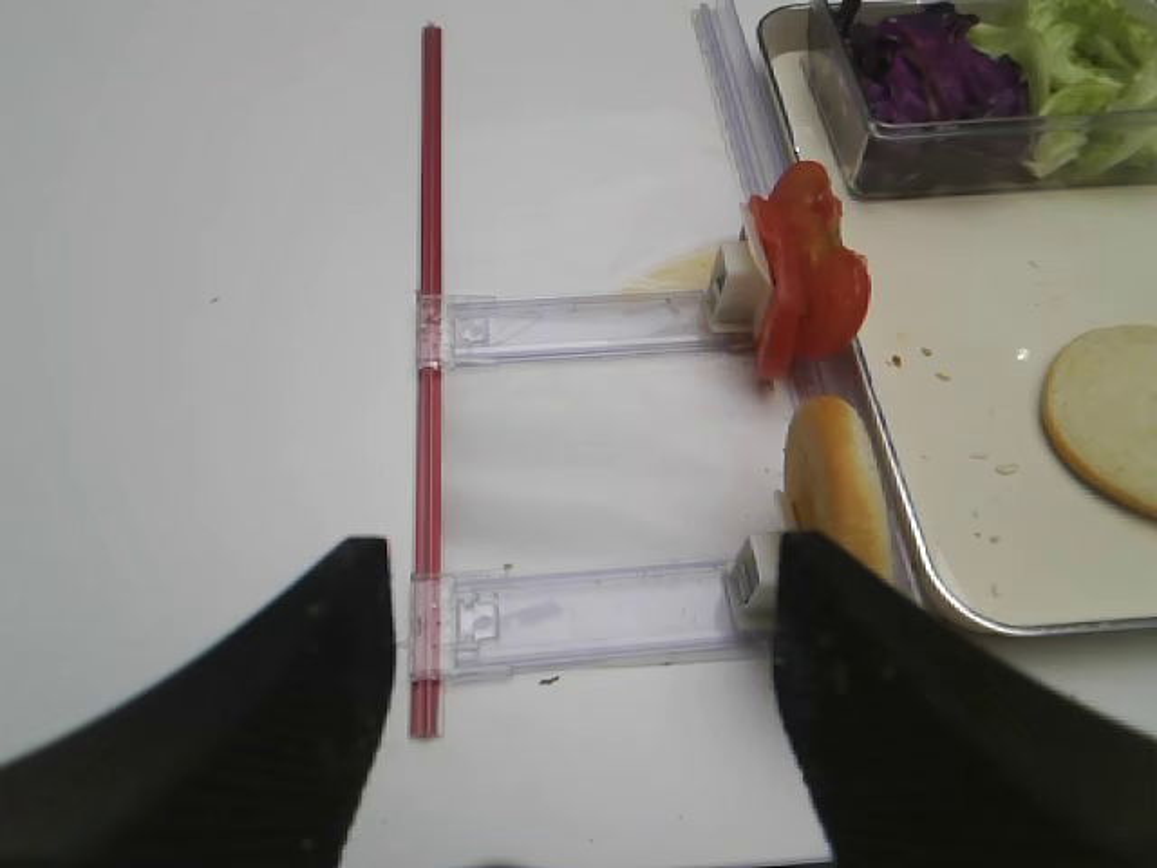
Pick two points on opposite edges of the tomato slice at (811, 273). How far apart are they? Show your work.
Physical size ≈ 8.8 cm
Endpoints: (806, 161), (815, 356)
Apparent size = √((815 - 806)² + (356 - 161)²) = 195 px
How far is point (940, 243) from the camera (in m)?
0.441
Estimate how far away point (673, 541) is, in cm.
35.2
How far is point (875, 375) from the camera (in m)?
0.397
